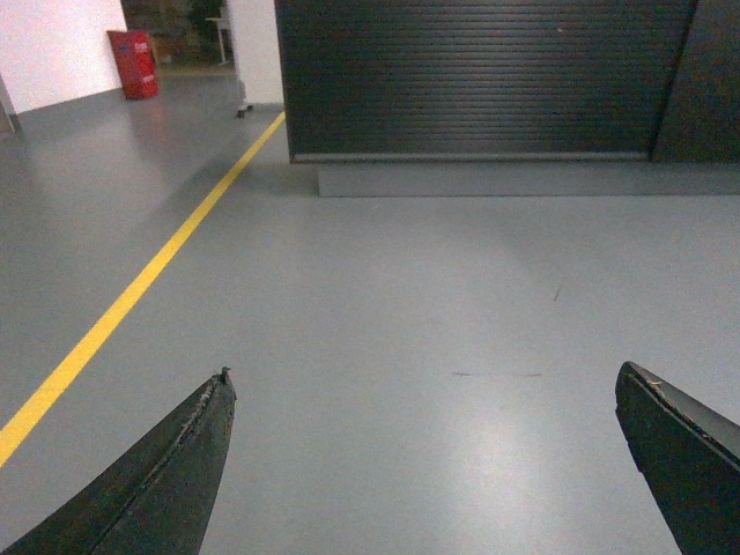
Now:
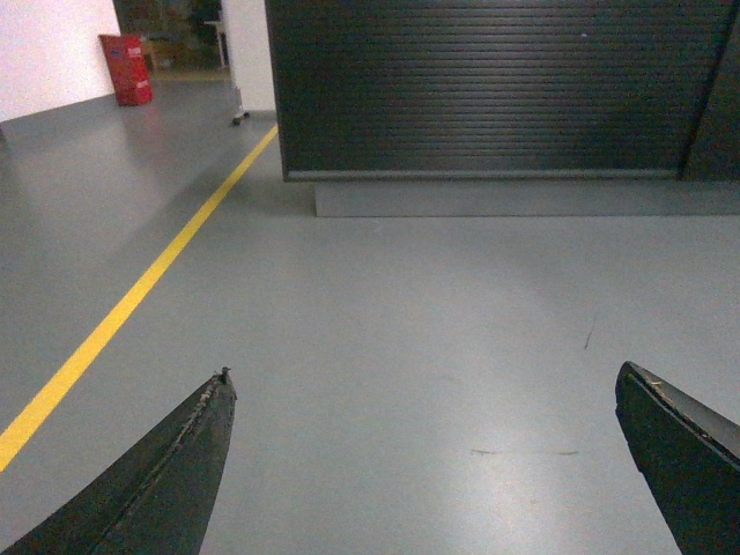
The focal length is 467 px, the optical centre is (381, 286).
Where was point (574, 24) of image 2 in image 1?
[551, 20]
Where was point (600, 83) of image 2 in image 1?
[576, 73]
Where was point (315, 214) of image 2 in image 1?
[318, 194]
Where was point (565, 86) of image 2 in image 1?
[545, 76]
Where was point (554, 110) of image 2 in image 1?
[535, 98]
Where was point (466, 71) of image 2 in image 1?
[455, 62]
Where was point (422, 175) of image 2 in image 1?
[416, 157]
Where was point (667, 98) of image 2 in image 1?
[637, 87]
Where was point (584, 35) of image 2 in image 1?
[560, 30]
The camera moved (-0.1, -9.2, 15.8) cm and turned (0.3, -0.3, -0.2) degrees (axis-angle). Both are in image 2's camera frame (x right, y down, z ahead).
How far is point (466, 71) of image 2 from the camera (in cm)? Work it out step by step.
In image 1: (455, 62)
Lens distortion: small
With the camera's turn undone = (455, 62) rotated by (-0.3, 0.3, 0.2) degrees = (458, 65)
Shift in x = 458 − 466 = -8 px, too small to triangulate
Depth ≈ 142.1 cm
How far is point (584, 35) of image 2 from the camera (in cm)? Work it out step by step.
In image 1: (560, 30)
Lens distortion: small
With the camera's turn undone = (560, 30) rotated by (-0.3, 0.3, 0.2) degrees = (563, 33)
Shift in x = 563 − 584 = -21 px
Pixels from centre = 563 − 381 = 182 px
Depth = (focal length × move right − pixels from centre × move ahead) ÷ shift = (467 × (-0.1) − 182 × 15.8) ÷ (-21) = (-46.7 − 2875.6) ÷ (-21) = -2922.3 ÷ (-21) = 139.2 cm
